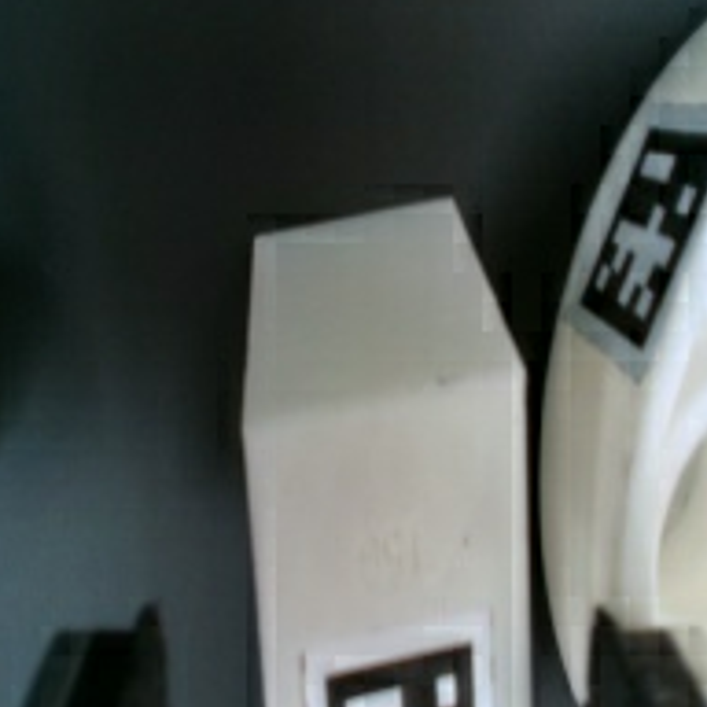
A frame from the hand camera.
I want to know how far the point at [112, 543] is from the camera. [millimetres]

Approx. 107 millimetres.

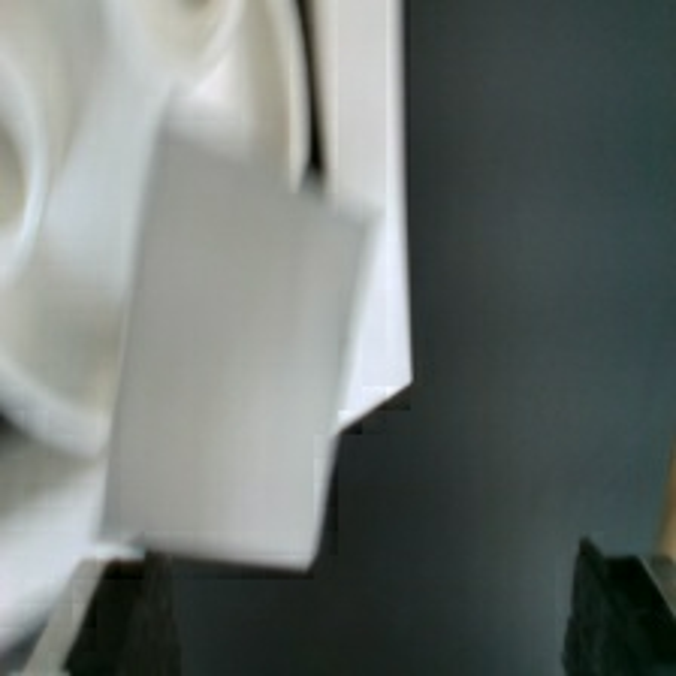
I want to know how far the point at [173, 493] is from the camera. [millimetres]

Approx. 77 millimetres.

